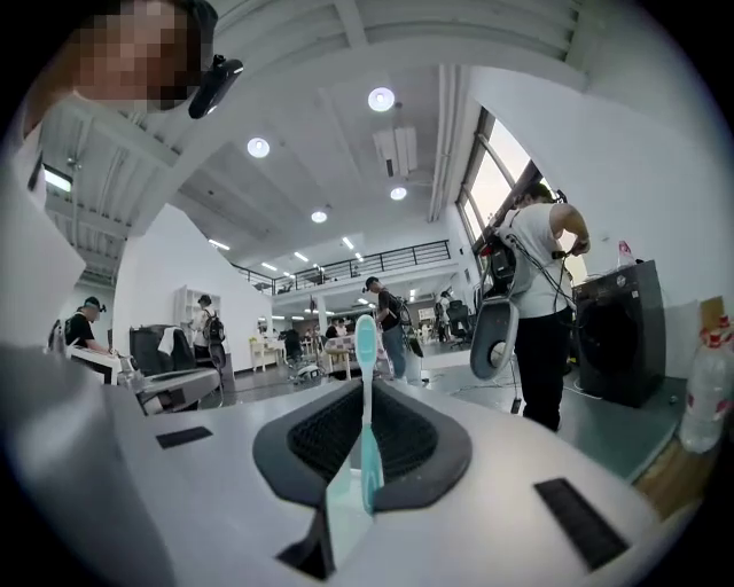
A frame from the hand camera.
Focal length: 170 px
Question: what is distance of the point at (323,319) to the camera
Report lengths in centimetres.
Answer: 638 centimetres.

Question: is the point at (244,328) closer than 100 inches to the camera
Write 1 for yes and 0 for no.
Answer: 0

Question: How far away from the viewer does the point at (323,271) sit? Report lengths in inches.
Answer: 282 inches.

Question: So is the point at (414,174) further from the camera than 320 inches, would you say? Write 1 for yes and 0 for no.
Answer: 0

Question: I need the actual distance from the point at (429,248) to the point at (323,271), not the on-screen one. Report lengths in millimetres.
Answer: 4337 millimetres.

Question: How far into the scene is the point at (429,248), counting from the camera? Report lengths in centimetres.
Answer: 610 centimetres.

